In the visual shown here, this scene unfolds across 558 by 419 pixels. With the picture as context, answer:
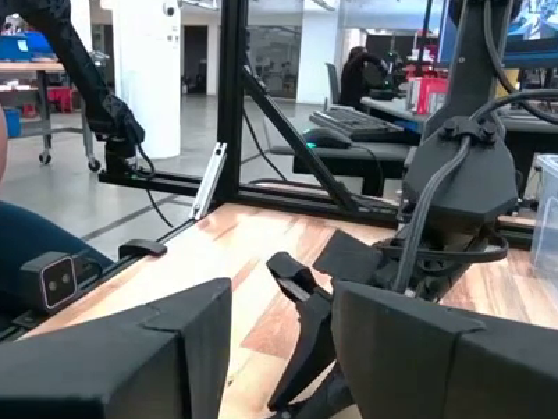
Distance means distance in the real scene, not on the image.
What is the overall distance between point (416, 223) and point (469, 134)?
0.07 metres

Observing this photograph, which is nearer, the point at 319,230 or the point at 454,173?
the point at 454,173

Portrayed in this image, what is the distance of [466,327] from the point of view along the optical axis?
0.07 metres

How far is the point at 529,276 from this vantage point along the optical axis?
614 millimetres

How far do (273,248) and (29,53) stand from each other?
10.935ft

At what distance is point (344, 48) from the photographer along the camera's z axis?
188.16 inches

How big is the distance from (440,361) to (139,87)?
12.320 ft

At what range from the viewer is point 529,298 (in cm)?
55.3

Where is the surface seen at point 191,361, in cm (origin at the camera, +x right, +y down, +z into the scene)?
(-1.4, 2.3, 6.8)

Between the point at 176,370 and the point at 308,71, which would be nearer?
the point at 176,370

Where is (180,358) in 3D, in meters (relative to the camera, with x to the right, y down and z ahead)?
(-0.014, 0.022, 0.064)

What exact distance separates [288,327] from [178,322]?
1.296 feet

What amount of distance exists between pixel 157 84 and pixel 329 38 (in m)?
1.95

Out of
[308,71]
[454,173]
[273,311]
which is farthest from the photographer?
[308,71]

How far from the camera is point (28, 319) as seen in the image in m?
0.41

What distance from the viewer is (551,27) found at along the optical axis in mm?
1032

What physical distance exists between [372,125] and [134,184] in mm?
649

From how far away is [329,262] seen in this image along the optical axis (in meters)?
0.30

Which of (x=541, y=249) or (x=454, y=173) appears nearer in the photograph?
(x=454, y=173)

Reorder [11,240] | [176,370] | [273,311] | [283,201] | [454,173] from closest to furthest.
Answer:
[176,370] → [454,173] → [273,311] → [11,240] → [283,201]

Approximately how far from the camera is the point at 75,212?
2.76 meters

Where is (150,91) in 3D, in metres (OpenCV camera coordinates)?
(-1.019, -0.936, 3.554)

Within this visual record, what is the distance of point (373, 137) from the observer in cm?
117.6
